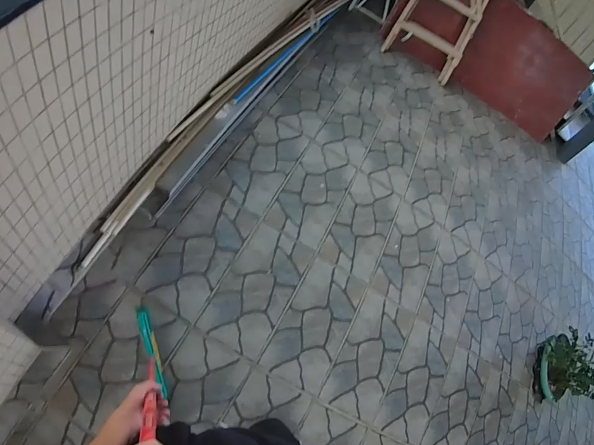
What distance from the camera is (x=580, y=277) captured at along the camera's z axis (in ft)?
8.513

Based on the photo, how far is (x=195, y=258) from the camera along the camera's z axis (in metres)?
1.659

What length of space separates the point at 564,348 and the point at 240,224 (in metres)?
2.007

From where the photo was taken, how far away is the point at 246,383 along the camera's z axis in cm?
148.0

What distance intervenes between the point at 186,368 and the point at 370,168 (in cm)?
148.3

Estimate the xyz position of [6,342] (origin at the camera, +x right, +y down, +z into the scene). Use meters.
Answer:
(-0.863, 0.370, 0.895)

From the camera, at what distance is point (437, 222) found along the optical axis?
7.248ft

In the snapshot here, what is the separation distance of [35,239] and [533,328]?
2.703m

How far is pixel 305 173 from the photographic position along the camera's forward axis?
2.038m

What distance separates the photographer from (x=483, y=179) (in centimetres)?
258.0

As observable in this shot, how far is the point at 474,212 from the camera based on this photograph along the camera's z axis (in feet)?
7.826

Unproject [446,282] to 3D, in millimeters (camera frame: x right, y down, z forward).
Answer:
(836, 327, 2041)

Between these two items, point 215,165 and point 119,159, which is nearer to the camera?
point 119,159

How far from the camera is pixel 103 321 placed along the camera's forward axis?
53.98 inches

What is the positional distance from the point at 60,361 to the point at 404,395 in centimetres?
149.9

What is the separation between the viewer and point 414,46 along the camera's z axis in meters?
2.983

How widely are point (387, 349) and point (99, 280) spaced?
133.2 centimetres

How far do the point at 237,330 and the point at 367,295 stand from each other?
658 mm

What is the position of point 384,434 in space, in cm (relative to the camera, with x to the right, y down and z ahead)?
(41.7, 94.5, 154.3)
